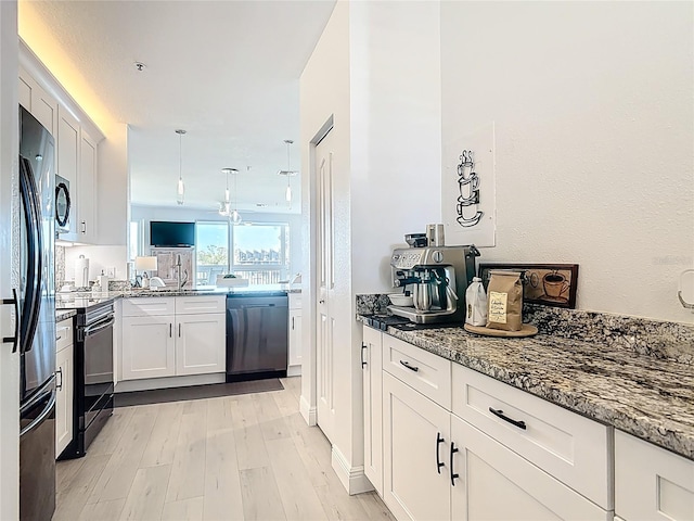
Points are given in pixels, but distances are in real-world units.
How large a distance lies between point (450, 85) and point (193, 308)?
9.89ft

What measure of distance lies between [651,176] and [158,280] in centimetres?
521

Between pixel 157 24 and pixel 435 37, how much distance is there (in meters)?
1.63

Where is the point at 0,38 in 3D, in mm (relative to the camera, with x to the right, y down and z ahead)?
(-1015, -649, 1217)

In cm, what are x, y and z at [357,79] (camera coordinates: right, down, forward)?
(5, -91, 210)

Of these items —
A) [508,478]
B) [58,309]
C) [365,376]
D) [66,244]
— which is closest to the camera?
[508,478]

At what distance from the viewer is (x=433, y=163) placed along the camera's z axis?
88.7 inches

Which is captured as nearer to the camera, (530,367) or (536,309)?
(530,367)

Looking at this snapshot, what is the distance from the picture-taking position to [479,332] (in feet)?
5.05

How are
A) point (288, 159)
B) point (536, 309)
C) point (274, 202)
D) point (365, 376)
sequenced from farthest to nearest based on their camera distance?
point (274, 202), point (288, 159), point (365, 376), point (536, 309)

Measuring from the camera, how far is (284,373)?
169 inches

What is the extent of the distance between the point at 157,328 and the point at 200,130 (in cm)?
211

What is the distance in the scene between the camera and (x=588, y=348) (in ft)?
4.33

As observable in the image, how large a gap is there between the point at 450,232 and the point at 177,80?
2452mm

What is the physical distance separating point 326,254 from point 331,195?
1.24 feet

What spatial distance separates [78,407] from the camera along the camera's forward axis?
256 cm

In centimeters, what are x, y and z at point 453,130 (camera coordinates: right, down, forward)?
(57, -69, 220)

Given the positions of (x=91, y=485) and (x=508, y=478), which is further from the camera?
(x=91, y=485)

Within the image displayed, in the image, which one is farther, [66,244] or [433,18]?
[66,244]

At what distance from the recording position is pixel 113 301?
3377 millimetres

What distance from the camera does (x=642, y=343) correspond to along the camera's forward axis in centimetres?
125

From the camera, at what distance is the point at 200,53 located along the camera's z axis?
2.80 meters

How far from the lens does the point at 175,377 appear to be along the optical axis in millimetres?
3971
